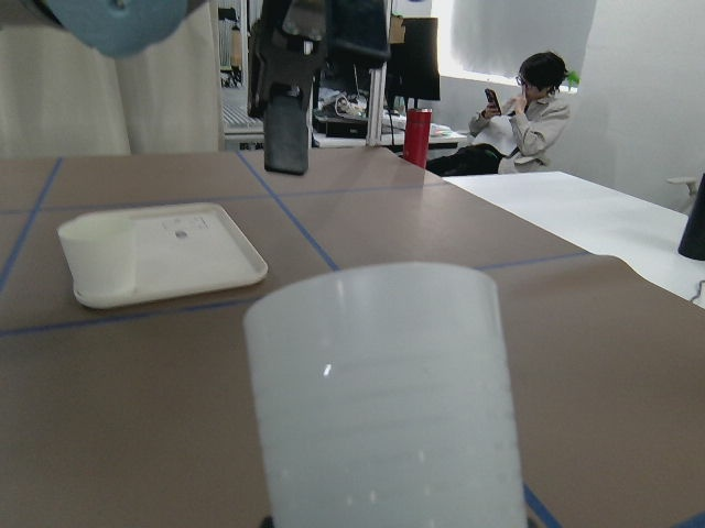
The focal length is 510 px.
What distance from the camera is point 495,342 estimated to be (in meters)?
0.114

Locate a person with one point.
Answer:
[529, 109]

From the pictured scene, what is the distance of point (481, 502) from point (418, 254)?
2.138 ft

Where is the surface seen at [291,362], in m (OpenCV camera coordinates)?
(-0.013, 0.021, 0.107)

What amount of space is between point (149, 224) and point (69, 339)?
32.4cm

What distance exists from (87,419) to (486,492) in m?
0.393

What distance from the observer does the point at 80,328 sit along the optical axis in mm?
522

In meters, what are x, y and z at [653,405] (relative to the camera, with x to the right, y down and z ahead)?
(0.269, 0.128, 0.455)

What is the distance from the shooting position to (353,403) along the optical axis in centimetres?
9.9

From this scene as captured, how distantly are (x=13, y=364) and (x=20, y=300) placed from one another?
5.20 inches

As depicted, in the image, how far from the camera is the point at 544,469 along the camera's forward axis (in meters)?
0.381

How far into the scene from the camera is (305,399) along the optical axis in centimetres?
10.4

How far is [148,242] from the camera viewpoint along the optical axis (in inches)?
28.77

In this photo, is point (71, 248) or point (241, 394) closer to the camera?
point (241, 394)

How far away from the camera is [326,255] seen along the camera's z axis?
727 millimetres

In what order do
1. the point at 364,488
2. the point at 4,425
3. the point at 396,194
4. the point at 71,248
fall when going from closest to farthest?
the point at 364,488, the point at 4,425, the point at 71,248, the point at 396,194

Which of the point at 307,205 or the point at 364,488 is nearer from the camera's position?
the point at 364,488

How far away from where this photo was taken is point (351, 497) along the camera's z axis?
3.87 inches
